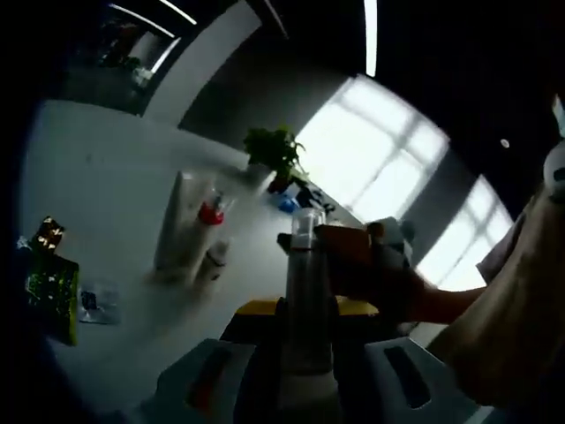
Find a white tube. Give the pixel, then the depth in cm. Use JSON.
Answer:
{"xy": [174, 225], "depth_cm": 18.5}

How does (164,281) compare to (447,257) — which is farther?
(447,257)

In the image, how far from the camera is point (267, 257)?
49.9 cm

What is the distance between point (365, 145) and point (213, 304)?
233.2cm

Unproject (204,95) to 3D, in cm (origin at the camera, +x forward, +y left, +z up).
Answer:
(233.3, 160.6, 202.6)

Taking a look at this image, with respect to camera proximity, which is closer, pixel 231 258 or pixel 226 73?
pixel 231 258

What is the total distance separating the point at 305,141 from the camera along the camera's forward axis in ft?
7.603

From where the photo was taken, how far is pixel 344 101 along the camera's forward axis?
2118 millimetres

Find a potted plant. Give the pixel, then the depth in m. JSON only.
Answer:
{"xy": [275, 155], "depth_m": 0.969}

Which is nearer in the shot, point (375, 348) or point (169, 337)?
point (375, 348)

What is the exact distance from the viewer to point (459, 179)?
1.734 m

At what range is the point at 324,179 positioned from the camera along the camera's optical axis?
90.91 inches

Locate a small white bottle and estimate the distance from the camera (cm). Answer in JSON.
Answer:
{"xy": [214, 258], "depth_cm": 23.2}

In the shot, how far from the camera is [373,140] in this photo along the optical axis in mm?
2080

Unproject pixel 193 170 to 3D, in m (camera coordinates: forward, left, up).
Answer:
(0.607, 0.401, 0.174)

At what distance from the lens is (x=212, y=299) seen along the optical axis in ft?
0.873

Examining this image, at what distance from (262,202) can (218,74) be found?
9.595 ft

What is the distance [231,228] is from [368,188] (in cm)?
199.5

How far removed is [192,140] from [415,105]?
2601mm

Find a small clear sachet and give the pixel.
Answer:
[95, 301]

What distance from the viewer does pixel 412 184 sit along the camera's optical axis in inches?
78.18
